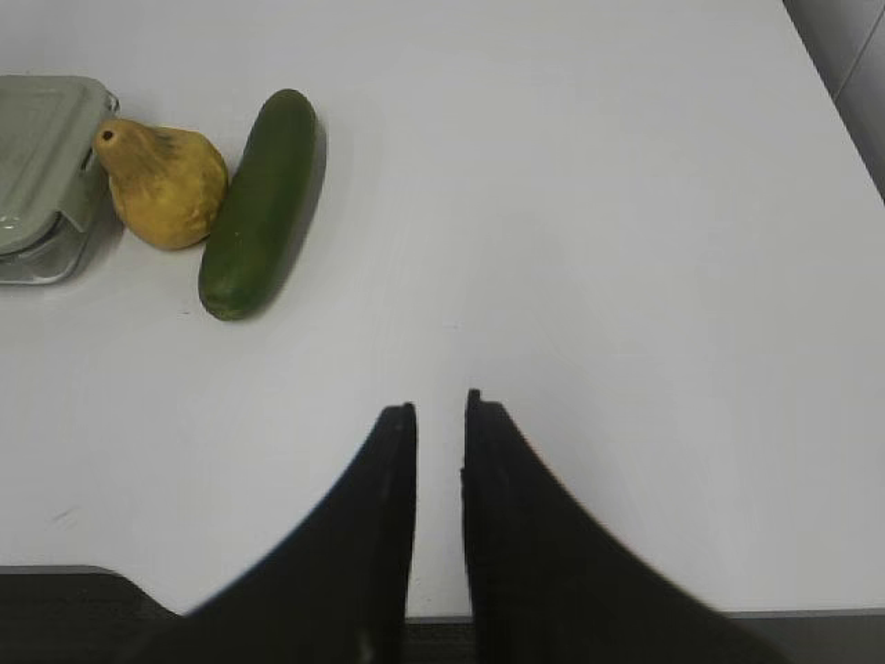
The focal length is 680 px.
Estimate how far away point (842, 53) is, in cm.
52.6
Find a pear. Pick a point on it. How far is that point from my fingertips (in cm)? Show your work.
Where the fingertips would meet: pixel (439, 449), depth: about 12.1 cm
Pear: pixel (168, 173), depth: about 38.1 cm
Forward = object depth - fingertip depth = 38.1 - 12.1 = 26.0 cm
Right of the fingertips: about -15.4 cm
Down from the fingertips: about -10.0 cm
Straight-line distance = sqrt(forward^2 + right^2 + down^2) = sqrt(26.0^2 + (-15.4)^2 + (-10.0)^2) = 31.8 cm
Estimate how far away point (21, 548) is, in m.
0.321
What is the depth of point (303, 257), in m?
0.417
